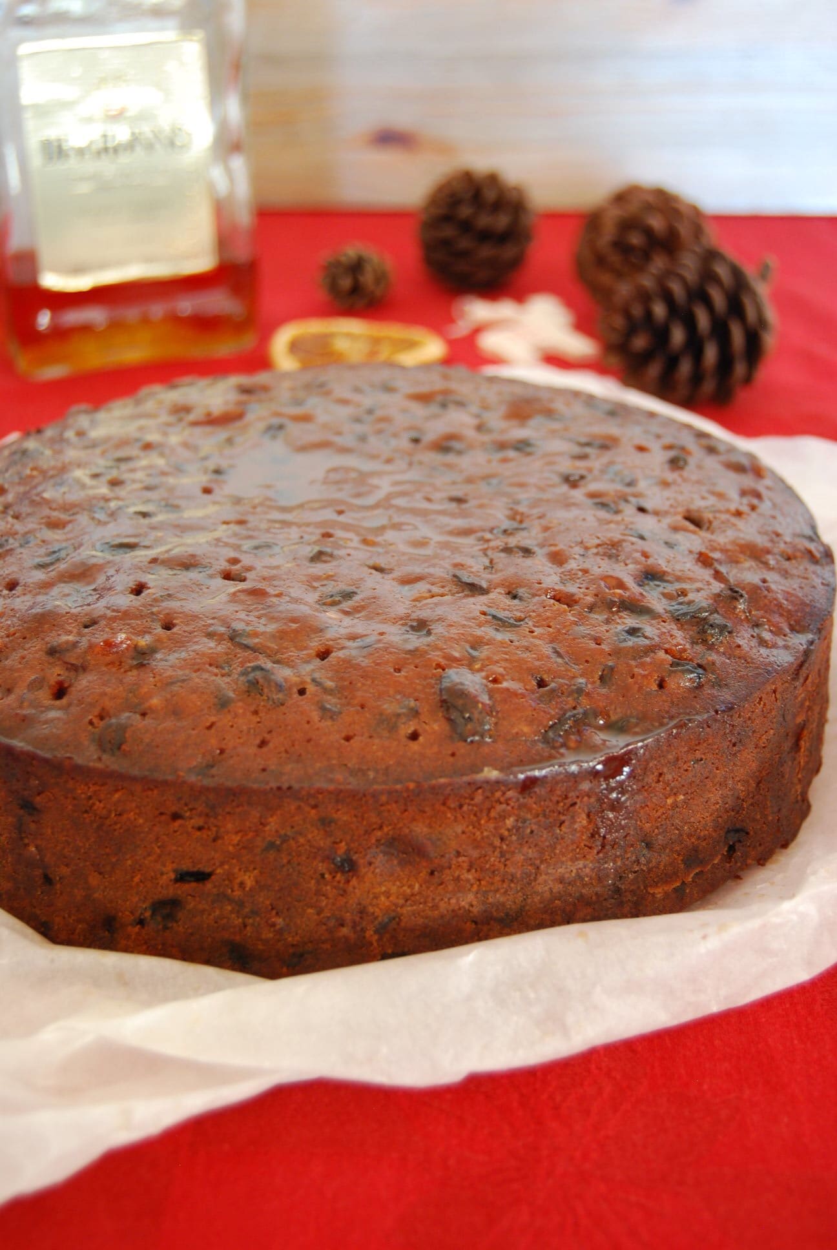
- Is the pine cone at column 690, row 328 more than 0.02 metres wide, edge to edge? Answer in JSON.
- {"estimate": true}
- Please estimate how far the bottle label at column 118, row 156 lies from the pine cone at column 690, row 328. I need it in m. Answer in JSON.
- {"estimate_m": 0.202}
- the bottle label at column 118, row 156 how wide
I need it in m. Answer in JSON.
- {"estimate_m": 0.061}
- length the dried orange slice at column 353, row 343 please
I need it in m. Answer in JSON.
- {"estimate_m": 0.062}
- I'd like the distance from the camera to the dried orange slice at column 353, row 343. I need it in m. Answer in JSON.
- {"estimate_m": 0.688}
